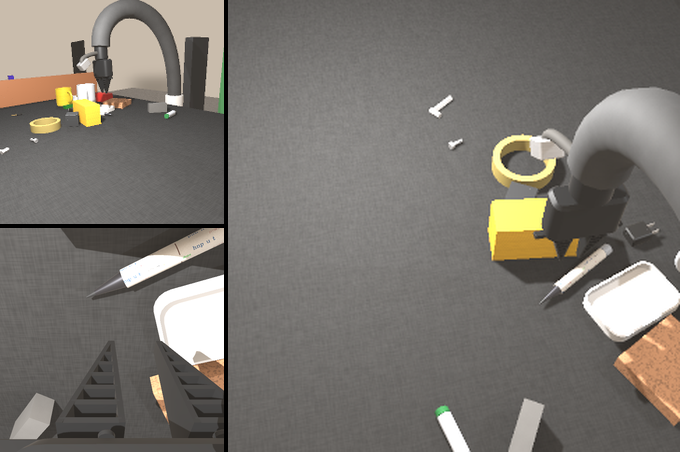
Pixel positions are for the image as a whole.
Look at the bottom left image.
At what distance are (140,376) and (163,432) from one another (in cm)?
11.8

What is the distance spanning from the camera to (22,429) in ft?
0.887

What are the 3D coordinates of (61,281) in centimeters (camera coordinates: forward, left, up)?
(19.9, 4.3, 4.9)

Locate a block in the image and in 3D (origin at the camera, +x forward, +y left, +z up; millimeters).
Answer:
[33,418], at (259, 86, -86)

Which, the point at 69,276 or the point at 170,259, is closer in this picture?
the point at 170,259

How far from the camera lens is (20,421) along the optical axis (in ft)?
0.945

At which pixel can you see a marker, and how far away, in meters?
(170,256), 0.175 meters

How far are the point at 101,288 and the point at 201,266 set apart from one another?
3.22 inches

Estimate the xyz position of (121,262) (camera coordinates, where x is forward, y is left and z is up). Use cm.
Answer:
(19.1, -0.8, 6.2)

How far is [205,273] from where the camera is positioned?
7.84 inches

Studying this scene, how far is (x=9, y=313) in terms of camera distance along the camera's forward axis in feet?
0.711

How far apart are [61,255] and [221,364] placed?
18.3cm

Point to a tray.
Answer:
(210, 317)

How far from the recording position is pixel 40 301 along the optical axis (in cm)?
21.0

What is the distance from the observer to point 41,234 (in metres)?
0.176

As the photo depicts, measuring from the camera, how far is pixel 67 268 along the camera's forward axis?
7.59 inches

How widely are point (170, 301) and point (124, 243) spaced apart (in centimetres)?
5.9

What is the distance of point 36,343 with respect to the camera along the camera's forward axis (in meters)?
0.239
